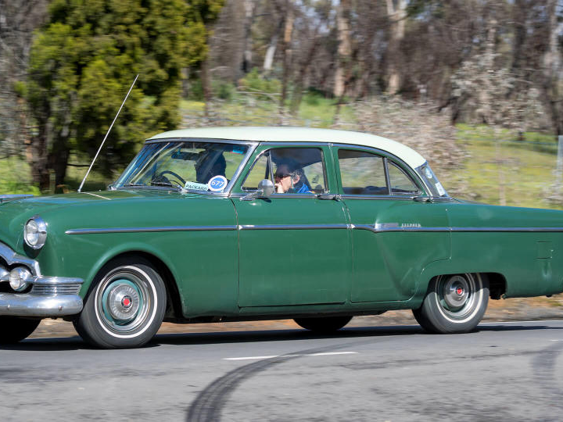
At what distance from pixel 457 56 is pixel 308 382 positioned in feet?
170

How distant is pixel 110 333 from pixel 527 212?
243 inches

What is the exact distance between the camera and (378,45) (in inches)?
2535

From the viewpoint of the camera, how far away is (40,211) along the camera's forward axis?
47.0ft

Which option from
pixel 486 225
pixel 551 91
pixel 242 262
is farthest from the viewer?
pixel 551 91

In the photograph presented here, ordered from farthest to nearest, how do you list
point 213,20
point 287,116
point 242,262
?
point 287,116 → point 213,20 → point 242,262

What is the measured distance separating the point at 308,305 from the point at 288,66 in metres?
39.0

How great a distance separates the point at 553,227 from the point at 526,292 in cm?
81

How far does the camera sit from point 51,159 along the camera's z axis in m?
31.5

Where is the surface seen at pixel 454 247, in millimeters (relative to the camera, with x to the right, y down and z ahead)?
(1650, 346, 18534)

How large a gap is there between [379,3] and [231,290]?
44.6 metres

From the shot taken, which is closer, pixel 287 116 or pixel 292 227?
pixel 292 227

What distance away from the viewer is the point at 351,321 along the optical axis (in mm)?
23223

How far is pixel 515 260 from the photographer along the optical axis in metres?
19.3

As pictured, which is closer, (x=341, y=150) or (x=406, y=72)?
(x=341, y=150)

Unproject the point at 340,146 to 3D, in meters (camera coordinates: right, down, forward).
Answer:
(0.54, -0.59, 17.81)

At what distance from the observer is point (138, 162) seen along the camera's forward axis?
17807 mm

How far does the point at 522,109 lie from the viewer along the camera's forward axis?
5069cm

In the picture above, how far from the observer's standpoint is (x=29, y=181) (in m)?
32.1

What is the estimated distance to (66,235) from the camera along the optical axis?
14.0 meters

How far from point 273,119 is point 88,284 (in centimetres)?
2261

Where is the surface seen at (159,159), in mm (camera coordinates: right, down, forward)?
(-1101, -468, 17451)

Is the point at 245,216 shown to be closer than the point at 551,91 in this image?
Yes
